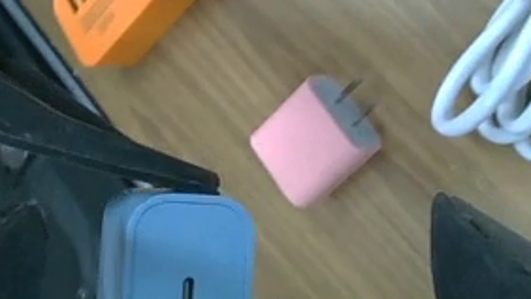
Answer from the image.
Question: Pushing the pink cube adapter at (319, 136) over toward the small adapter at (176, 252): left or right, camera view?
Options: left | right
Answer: left

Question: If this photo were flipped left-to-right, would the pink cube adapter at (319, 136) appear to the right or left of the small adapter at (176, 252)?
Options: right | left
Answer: left

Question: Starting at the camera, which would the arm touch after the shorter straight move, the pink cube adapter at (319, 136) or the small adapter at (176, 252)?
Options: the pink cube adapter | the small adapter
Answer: the small adapter

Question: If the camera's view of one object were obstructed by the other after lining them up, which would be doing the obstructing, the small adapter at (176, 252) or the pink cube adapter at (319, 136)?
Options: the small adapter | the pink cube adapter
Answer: the small adapter

